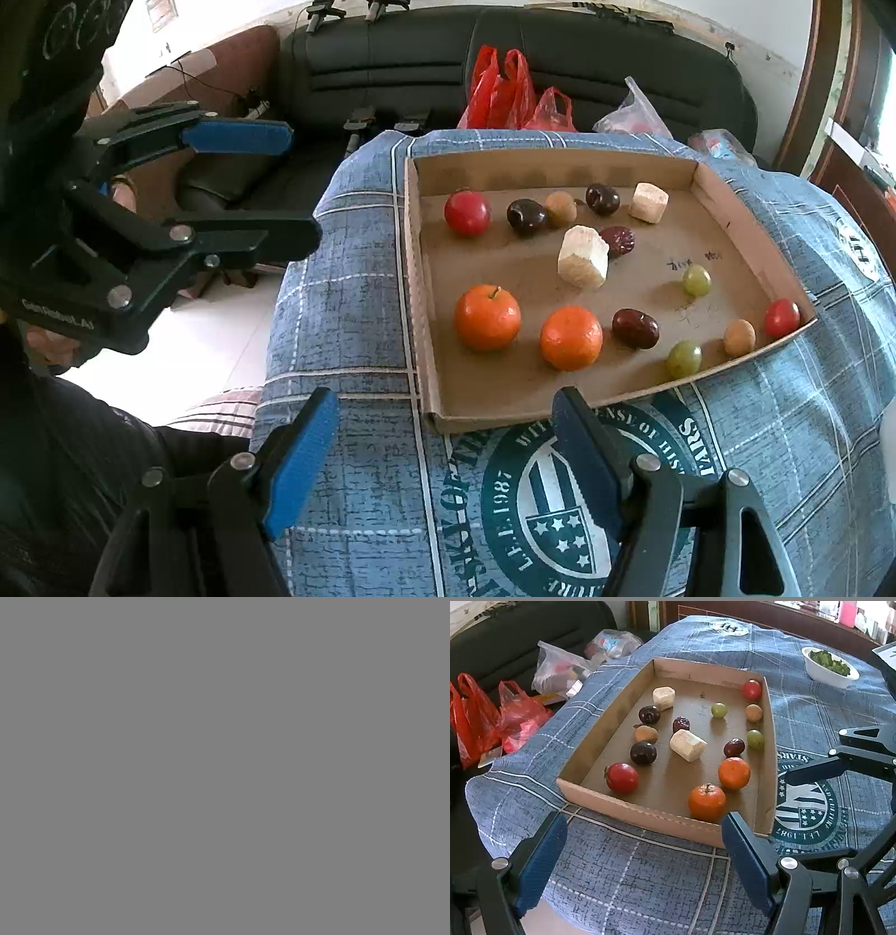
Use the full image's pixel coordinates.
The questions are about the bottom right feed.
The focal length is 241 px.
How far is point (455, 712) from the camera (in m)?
0.68
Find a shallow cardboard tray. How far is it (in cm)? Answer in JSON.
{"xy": [662, 821], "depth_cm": 18.9}
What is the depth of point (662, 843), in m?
0.20
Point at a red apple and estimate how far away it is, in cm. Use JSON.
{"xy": [623, 778], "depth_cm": 22.9}
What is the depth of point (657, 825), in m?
0.20
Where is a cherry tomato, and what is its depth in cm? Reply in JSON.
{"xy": [752, 690], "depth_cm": 34.5}
